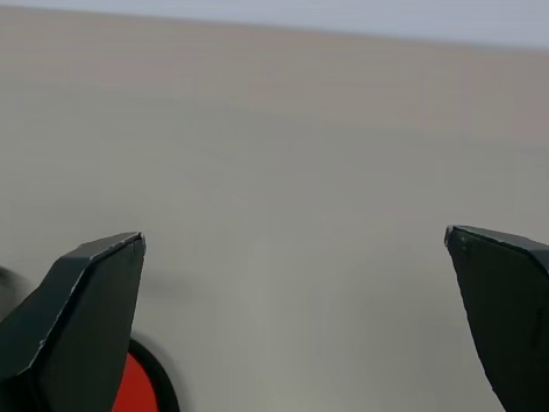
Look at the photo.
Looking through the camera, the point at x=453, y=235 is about 10.4 cm away.
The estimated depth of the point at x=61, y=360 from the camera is 6.1 cm.
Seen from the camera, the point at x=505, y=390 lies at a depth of 8.4 cm.
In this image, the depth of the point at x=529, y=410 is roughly 7.7 cm.
